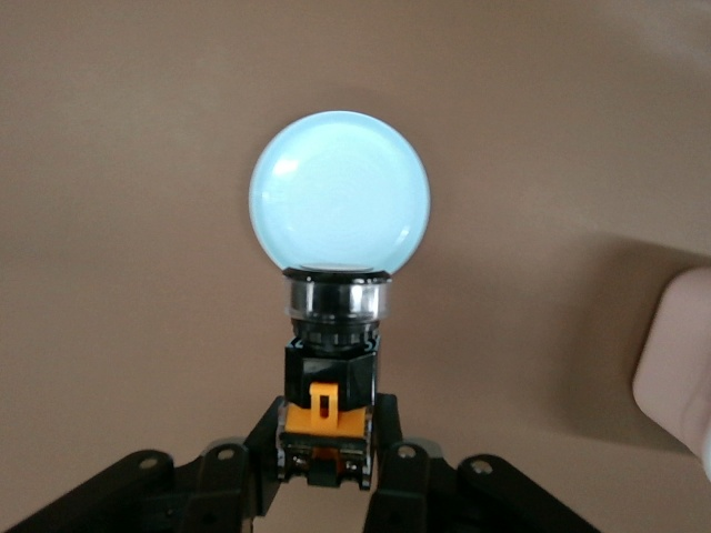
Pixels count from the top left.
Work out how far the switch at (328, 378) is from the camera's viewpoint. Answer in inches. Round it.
5

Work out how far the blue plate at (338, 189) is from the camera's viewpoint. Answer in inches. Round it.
18

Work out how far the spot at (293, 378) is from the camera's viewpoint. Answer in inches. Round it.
5

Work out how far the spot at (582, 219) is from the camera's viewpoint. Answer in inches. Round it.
20

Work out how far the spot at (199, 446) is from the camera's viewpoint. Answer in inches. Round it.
20

